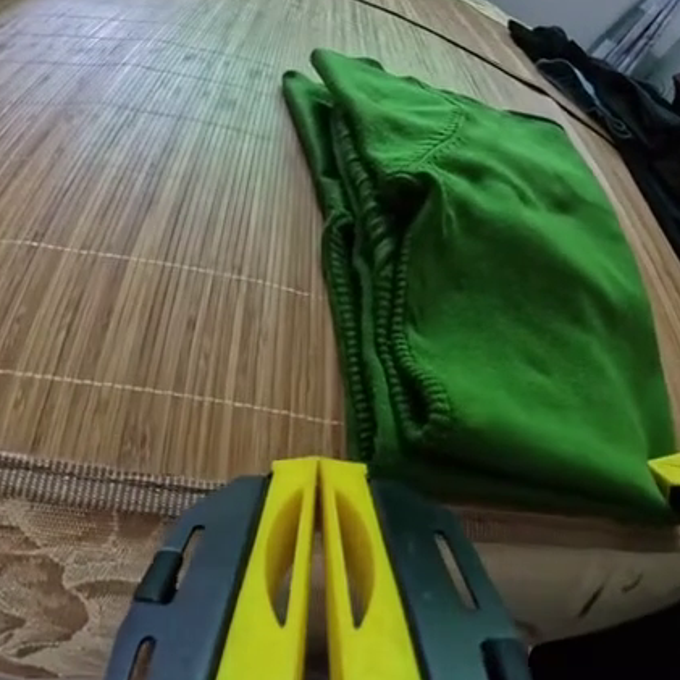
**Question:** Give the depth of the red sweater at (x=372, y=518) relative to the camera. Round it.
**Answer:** I don't see any red sweater in this image.

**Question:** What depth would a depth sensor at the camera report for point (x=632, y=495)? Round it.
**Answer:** 12 in

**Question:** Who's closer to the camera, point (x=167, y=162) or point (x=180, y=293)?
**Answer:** Point (x=180, y=293)

